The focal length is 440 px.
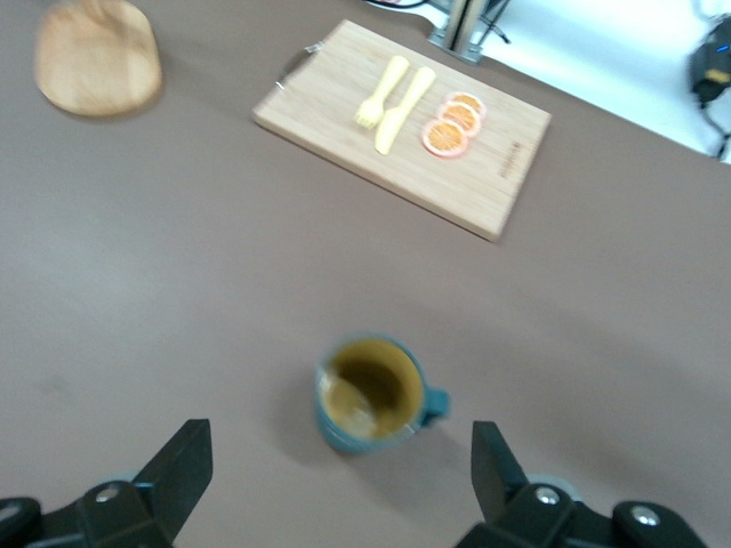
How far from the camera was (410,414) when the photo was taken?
34.9 centimetres

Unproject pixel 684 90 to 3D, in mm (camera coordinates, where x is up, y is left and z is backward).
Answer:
(316, -530, -737)

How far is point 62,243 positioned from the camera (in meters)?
0.45

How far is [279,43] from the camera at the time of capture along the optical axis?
2.077 ft

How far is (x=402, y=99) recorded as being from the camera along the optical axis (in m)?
0.59

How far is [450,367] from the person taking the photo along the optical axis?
0.45 meters

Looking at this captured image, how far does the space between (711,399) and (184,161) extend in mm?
641

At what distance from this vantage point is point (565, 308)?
1.628ft

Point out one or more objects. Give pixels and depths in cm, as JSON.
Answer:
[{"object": "mug", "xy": [371, 393], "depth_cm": 41.0}]

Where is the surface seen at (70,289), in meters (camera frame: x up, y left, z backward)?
(-0.010, 0.290, -0.426)

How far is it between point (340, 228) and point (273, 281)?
9.9 cm

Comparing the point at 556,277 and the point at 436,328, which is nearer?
the point at 436,328

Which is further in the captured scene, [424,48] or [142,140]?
[424,48]

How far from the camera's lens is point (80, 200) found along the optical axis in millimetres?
472

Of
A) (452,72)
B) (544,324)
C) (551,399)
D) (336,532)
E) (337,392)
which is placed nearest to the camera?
(336,532)

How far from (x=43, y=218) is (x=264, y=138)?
0.830ft

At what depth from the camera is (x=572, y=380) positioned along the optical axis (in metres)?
0.46

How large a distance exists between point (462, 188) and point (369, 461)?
0.33 meters
